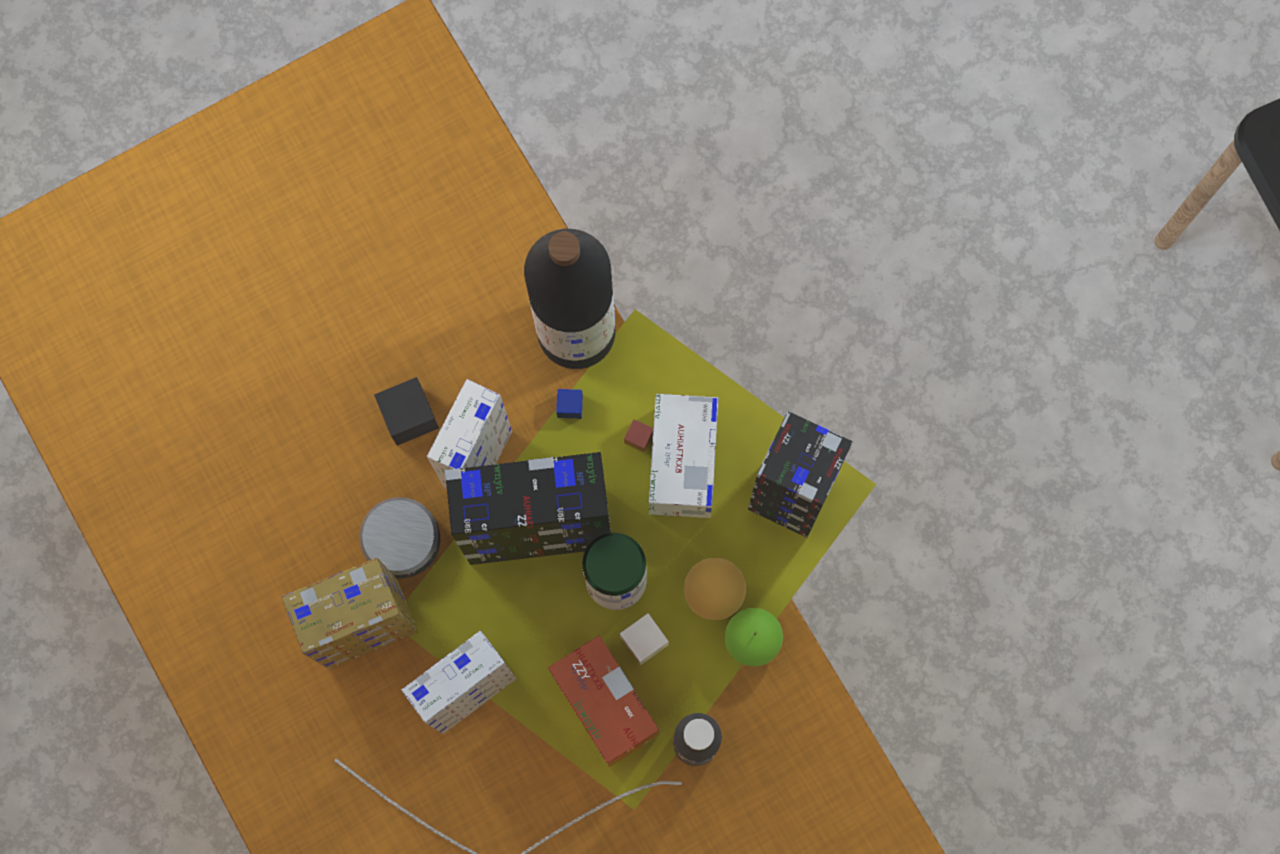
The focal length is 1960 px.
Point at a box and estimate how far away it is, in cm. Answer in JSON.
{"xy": [528, 507], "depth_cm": 194.8}
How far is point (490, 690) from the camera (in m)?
2.06
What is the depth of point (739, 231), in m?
3.04
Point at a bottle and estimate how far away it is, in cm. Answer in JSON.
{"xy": [571, 297], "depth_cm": 194.9}
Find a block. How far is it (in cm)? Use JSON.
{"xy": [406, 411], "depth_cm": 213.1}
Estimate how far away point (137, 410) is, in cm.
218.6
